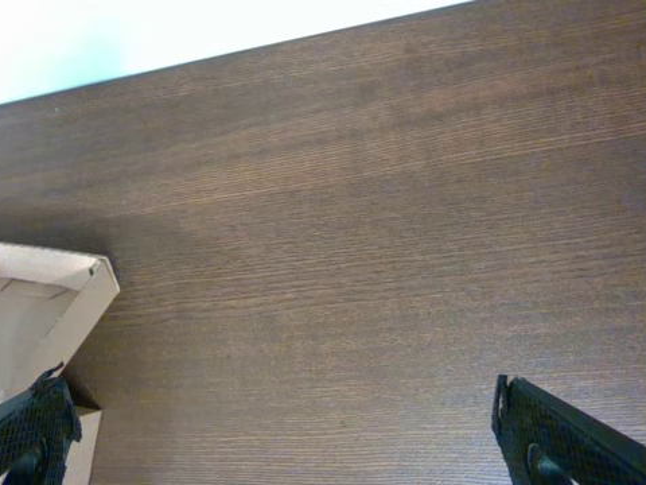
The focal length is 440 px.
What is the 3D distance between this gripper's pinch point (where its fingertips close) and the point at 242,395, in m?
0.282

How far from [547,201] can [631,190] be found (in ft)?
0.198

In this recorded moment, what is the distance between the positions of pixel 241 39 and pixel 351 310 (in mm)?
270

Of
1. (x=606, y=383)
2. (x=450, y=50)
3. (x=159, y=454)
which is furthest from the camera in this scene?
(x=450, y=50)

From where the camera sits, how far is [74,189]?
414 millimetres

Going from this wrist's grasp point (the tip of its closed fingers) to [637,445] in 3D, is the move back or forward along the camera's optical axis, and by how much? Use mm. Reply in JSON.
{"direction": "back", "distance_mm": 26}

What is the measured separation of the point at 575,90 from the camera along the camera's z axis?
1.212 ft

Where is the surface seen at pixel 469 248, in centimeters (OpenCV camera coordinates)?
(11.5, 0.5, 35.6)

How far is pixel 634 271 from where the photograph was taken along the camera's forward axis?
0.338 m

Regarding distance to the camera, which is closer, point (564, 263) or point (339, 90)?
point (564, 263)

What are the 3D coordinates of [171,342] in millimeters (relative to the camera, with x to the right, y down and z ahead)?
(-132, 88, 371)

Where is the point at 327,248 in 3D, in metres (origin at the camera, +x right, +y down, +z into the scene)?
(0.003, 0.005, 0.370)

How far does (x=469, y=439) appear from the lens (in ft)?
1.081

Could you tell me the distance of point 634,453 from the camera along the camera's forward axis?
67 mm

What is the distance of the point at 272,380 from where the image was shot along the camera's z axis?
0.355m

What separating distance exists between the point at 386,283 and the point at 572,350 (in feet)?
0.463

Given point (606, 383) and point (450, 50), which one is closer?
point (606, 383)

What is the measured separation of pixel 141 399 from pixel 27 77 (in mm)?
336

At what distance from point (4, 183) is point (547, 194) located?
51.2 cm

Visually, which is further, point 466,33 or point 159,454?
point 466,33

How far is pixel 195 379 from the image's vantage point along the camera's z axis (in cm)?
36.3

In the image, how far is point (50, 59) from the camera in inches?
15.50

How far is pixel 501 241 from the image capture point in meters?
0.354

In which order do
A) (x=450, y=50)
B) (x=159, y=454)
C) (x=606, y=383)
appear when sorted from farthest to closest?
(x=450, y=50), (x=159, y=454), (x=606, y=383)

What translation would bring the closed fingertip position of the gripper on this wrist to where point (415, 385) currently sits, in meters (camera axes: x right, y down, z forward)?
(0.078, 0.075, 0.246)

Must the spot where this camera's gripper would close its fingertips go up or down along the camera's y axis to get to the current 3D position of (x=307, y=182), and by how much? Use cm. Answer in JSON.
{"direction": "up", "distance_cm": 8.7}

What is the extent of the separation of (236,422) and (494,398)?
201mm
